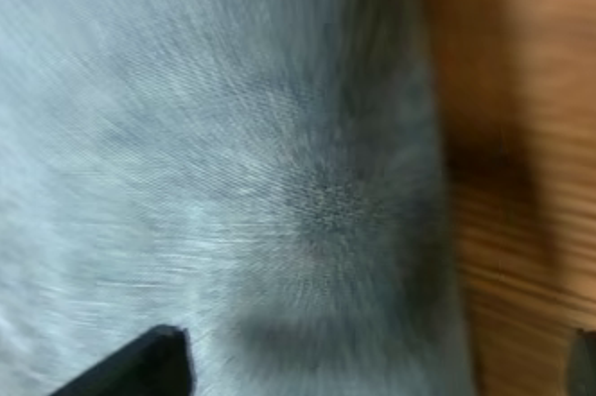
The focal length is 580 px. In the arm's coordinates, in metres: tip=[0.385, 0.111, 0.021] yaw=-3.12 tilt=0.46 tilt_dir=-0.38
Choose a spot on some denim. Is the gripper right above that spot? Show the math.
Denim: at (126, 138)
Spot straight below the gripper: (429, 288)
Offset right in the picture ≈ -0.080 m
Offset up in the picture ≈ 0.023 m
Picture right, in the arm's axes = (cos(yaw), sin(yaw)) = (cos(-3.12), sin(-3.12)) = (-1.000, -0.022)
Picture up, in the arm's axes = (-sin(yaw), cos(yaw)) = (0.022, -1.000)
Move = offset right × picture right + offset up × picture up = -0.080 × (-1.000, -0.022) + 0.023 × (0.022, -1.000) = (0.081, -0.021) m
Target = tip + move = (0.385, 0.111) + (0.081, -0.021) = (0.466, 0.090) m
Length of the move = √(0.081² + (-0.021)²) = 0.084 m
Lined up (within 0.02 m)? 0.084 ≥ 0.02, so no
